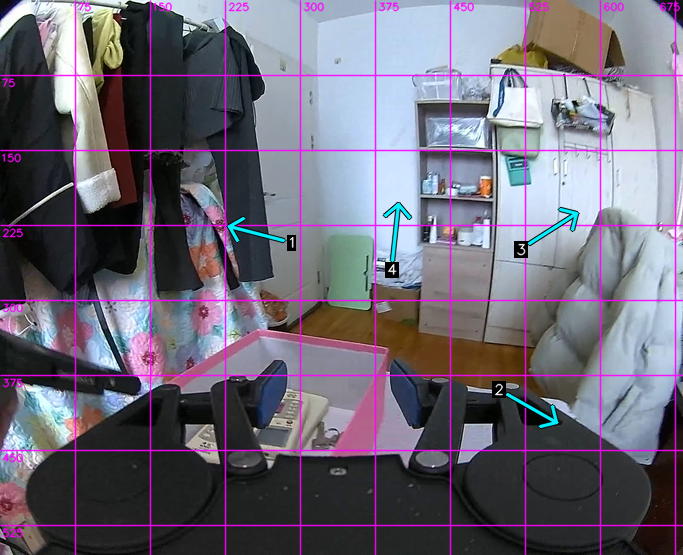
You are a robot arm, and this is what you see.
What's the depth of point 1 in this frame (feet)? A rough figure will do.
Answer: 3 feet
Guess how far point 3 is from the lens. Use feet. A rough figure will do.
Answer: 5 feet
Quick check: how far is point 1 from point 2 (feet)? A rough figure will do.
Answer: 4 feet
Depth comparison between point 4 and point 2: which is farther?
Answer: point 4
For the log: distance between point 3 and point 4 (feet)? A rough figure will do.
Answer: 4 feet
